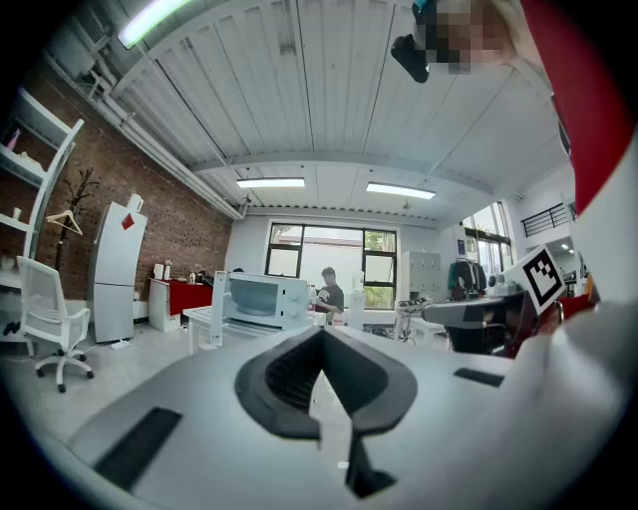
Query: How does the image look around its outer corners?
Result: The corners are dark, as the wide-angle lens leaves a black border around the view.
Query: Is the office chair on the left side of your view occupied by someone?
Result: No, the office chair on the left is empty.
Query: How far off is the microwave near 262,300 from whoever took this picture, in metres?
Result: 0.71
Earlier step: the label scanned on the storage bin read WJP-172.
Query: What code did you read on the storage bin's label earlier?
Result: The storage bin's label read WJP-172.
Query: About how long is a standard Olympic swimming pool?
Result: 50 metres
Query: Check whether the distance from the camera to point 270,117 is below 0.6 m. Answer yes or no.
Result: No.
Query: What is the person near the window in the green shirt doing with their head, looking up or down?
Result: Looking down, but the shirt is dark, not green.
